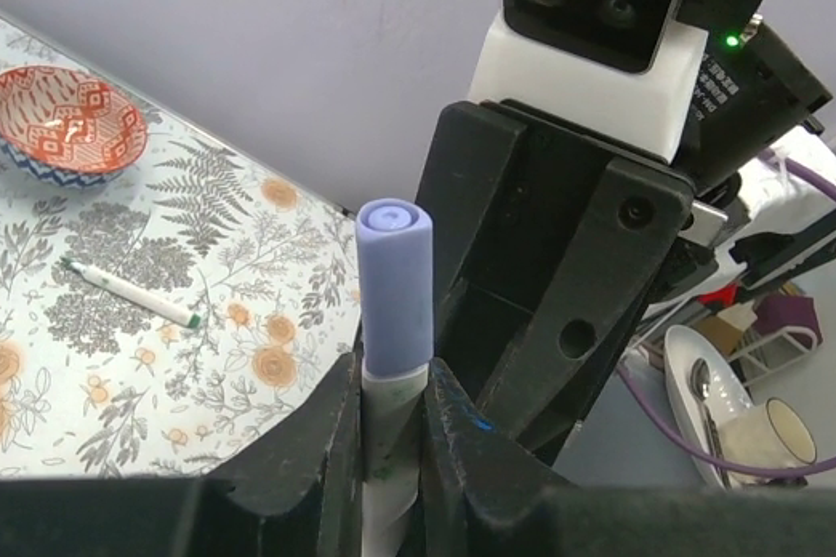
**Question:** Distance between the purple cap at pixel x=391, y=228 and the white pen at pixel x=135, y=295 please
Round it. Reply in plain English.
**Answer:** The purple cap at pixel x=391, y=228 and the white pen at pixel x=135, y=295 sit about 45 cm from each other.

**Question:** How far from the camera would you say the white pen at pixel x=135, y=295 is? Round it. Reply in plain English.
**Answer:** The camera sees the white pen at pixel x=135, y=295 at a depth of 49 cm.

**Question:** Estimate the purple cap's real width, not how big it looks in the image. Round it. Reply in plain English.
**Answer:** A grasp on the purple cap requires a jaw opening of about 1 cm.

